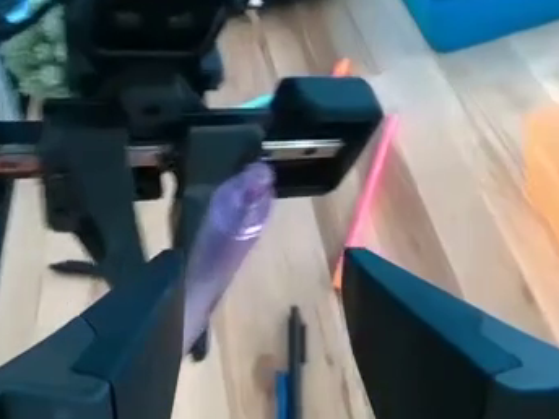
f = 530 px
Is it the case that the surface at column 376, row 216 is closer to the camera than the surface at column 151, row 335? Return a boolean.
=> false
Is it the case that the surface at column 418, row 47 is closer to the camera than the surface at column 189, row 405? Return a boolean.
=> false
Is it the case that the surface at column 46, row 265 is closer to the camera than the surface at column 359, row 298? Return a boolean.
=> false
Work out how far the surface at column 34, row 288 is from the camera's viewpoint. Use a full sentence.
=> From the lens, the surface at column 34, row 288 is about 48.0 cm away.
